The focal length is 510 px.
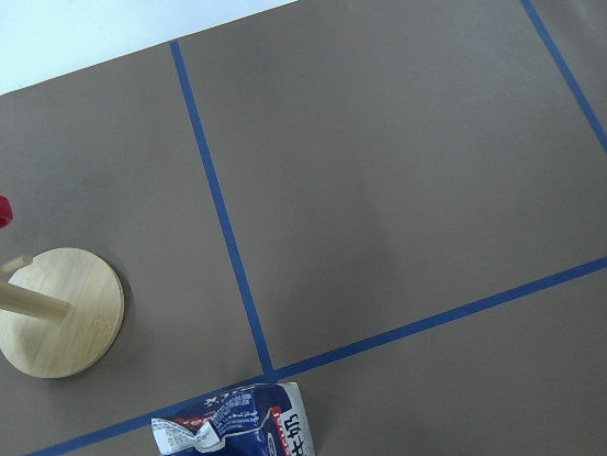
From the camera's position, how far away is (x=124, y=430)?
1.567 ft

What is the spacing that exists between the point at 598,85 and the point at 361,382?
40.3 cm

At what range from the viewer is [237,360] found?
0.489 metres

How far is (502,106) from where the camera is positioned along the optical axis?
54.7 centimetres

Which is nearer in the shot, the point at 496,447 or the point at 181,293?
the point at 496,447

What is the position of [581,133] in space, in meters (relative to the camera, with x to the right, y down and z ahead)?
(0.290, -0.099, 0.532)

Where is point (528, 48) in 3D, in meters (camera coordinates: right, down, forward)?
(0.249, -0.198, 0.565)

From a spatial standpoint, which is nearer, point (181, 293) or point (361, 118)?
point (181, 293)

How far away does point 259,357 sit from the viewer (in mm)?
488

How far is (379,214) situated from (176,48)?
30.7 centimetres

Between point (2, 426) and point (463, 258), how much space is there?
47.4cm

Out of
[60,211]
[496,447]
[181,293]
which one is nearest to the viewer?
[496,447]

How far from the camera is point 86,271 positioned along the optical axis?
20.12 inches

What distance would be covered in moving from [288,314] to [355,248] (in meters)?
0.094

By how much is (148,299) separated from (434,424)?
0.978 ft

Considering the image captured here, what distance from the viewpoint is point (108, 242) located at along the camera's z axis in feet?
1.747

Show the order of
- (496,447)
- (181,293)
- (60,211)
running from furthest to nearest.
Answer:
(60,211), (181,293), (496,447)

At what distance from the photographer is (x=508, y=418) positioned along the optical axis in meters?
0.458

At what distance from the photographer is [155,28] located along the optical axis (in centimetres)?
71.7

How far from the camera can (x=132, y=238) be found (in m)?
0.532

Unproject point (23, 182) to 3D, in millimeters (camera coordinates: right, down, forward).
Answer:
(-306, -49, 559)

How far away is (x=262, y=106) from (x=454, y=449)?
395 millimetres
